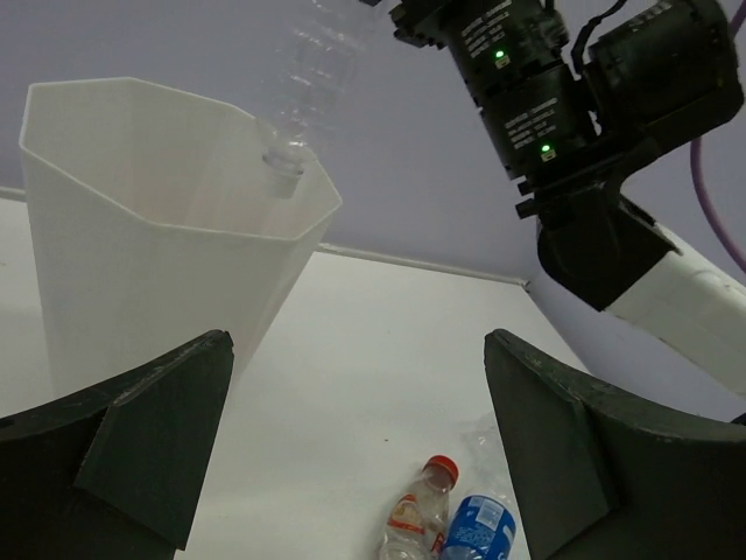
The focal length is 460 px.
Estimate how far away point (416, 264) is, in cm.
96.1
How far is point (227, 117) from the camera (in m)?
0.42
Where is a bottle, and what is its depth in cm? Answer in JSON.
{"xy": [415, 525], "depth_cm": 43.7}
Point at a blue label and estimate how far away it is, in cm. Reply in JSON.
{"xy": [483, 527], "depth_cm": 45.6}
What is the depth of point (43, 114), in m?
0.30
